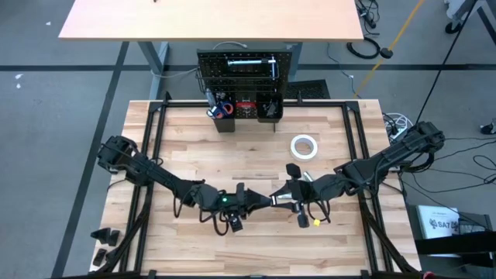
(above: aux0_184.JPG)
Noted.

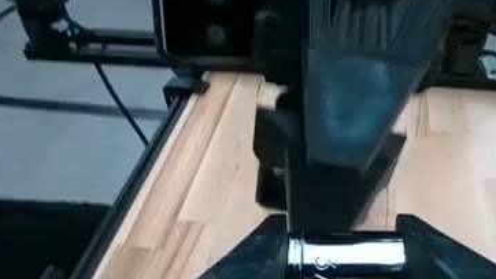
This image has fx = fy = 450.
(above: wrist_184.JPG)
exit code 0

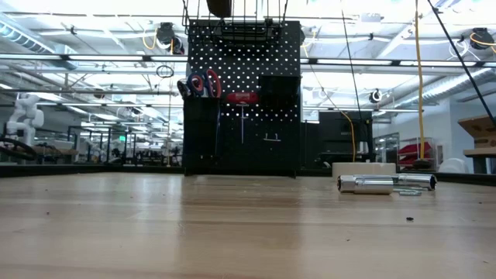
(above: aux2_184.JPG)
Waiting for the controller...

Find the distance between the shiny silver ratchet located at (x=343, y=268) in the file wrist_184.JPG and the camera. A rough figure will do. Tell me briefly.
Depth: 9 cm.
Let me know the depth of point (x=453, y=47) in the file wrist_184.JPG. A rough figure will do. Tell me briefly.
Close to 55 cm.
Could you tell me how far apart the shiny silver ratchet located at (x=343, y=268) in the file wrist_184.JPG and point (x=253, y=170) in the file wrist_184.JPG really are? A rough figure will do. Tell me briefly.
Somewhere around 41 cm.
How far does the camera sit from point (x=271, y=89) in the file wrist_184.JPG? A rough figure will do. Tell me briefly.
It's about 62 cm away.
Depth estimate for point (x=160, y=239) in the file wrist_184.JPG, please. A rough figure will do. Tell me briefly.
About 44 cm from the camera.
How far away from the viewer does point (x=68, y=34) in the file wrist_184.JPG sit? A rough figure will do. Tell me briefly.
Approximately 71 cm.
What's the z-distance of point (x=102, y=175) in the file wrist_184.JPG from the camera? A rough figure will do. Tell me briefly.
It's roughly 169 cm from the lens.
